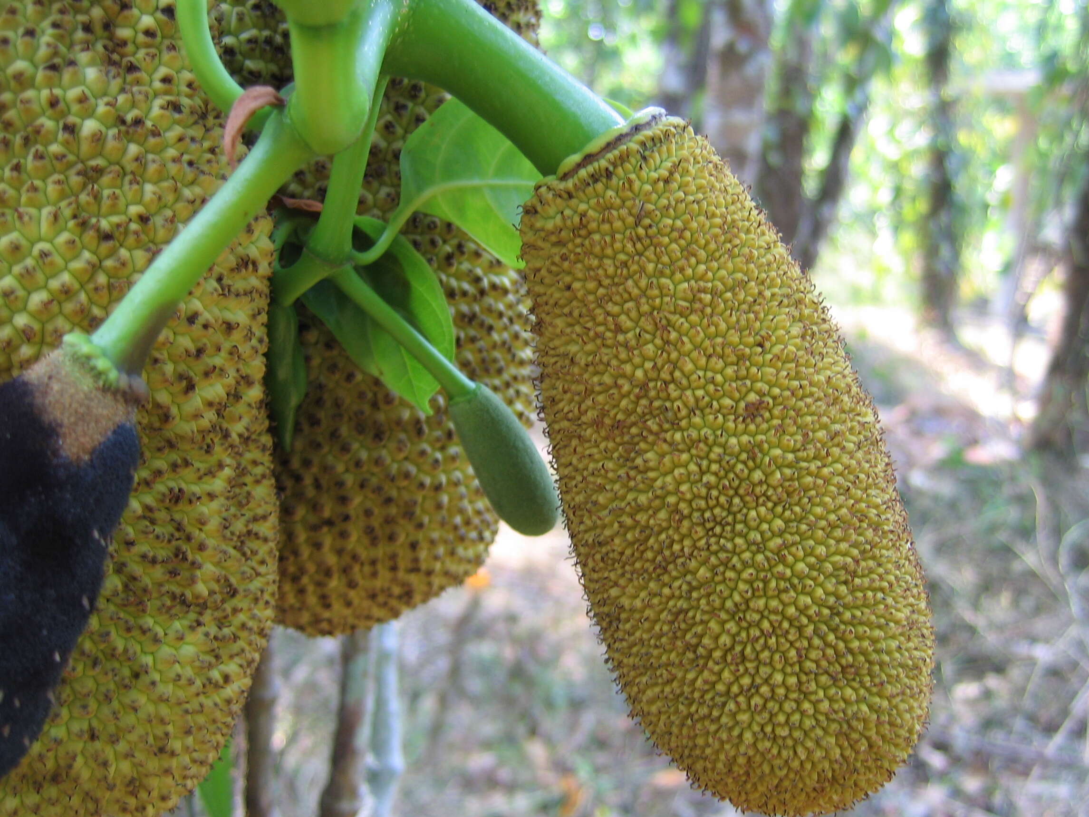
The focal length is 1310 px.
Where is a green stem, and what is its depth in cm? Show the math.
Location: (198, 247)
Edges: (107, 357), (294, 131)
Size in pixels = √((294 - 107)² + (357 - 131)²) = 293 px
True size ≈ 8.1 cm
Depth = focal length × true size / size in pixels = 1310 × 8.1 / 293 = 36.2 cm
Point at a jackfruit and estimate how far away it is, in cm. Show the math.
Location: (723, 481)
Edges: (610, 136), (832, 811)
Size in pixels = √((832 - 610)² + (811 - 136)²) = 711 px
True size ≈ 23.3 cm
Depth = focal length × true size / size in pixels = 1310 × 23.3 / 711 = 42.9 cm
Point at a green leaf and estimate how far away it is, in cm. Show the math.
Location: (407, 301)
Edges: (357, 217), (424, 412)
Size in pixels = √((424 - 357)² + (412 - 217)²) = 206 px
True size ≈ 7.4 cm
Depth = focal length × true size / size in pixels = 1310 × 7.4 / 206 = 47.1 cm
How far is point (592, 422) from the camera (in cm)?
43.4
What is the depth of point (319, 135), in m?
0.37
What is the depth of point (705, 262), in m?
0.42
